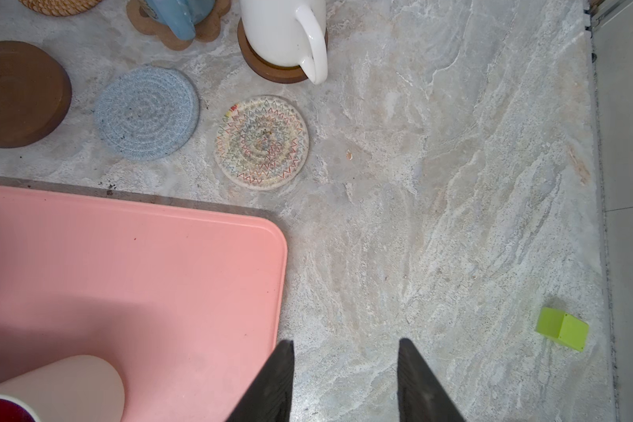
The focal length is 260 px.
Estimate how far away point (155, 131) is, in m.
0.293
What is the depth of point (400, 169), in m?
0.328
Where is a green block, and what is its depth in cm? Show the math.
Position in the image: (562, 328)
Edge pixels: (556, 342), (569, 313)
Size in the image = √((569 - 556)² + (342 - 313)²) = 32 px
Actual size ≈ 3.3 cm
Distance from the camera = focal length · actual size / size in the image = 260 · 3.3 / 32 = 26.8 cm
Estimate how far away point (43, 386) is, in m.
0.197
